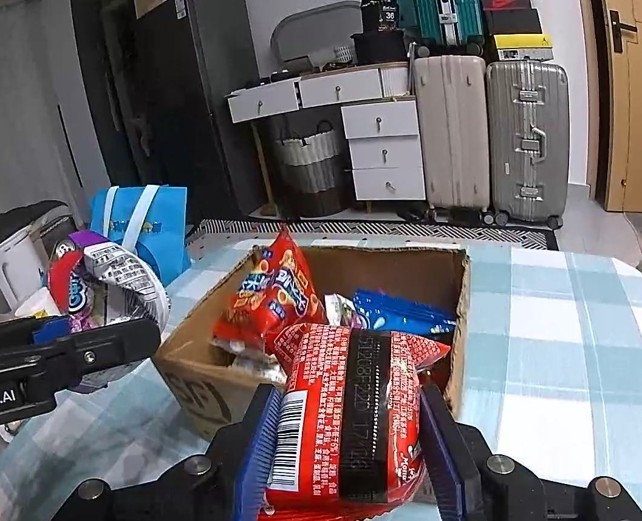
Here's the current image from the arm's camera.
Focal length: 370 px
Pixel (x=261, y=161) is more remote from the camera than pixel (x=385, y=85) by 0.59 meters.
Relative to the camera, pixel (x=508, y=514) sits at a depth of 0.05 meters.
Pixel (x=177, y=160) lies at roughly 2.34 meters from the camera.
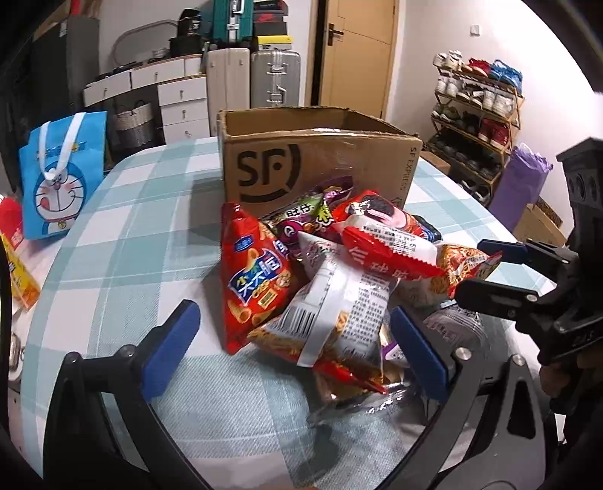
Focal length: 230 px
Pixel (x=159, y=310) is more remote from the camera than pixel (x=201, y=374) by 0.04 meters.
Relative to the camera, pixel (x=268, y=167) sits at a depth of 0.22 meters.
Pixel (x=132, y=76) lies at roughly 1.28 meters from the camera.
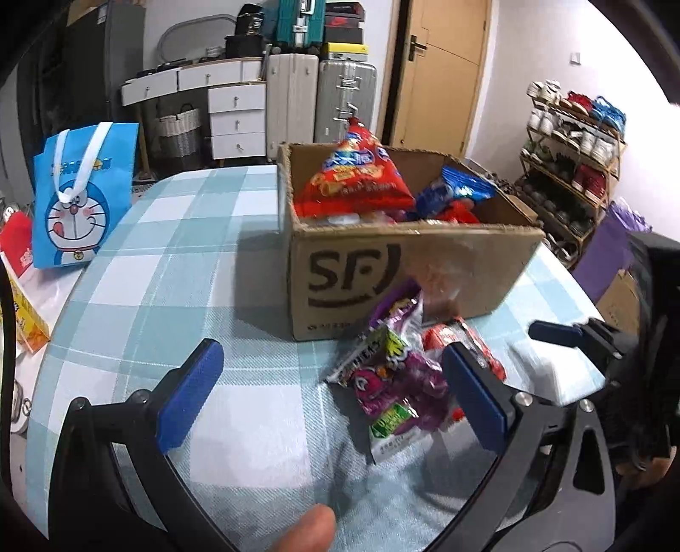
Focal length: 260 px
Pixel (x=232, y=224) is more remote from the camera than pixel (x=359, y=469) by 0.23 meters.
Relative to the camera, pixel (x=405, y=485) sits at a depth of 0.14 meters.
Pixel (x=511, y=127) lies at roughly 1.96 meters from the camera.
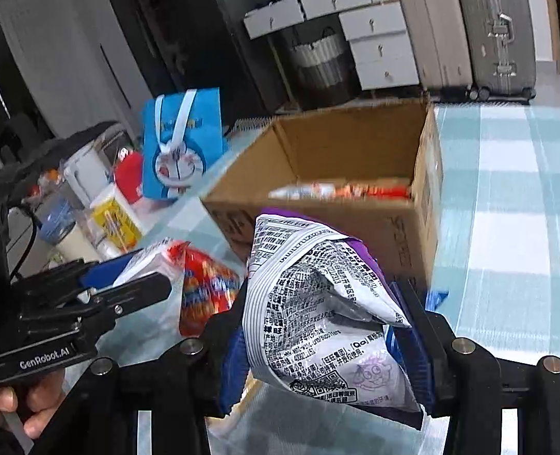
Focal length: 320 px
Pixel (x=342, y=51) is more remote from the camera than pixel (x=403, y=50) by 0.29 meters.
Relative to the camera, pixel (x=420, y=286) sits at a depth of 0.24 meters.
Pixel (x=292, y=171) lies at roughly 0.43 meters from the camera.
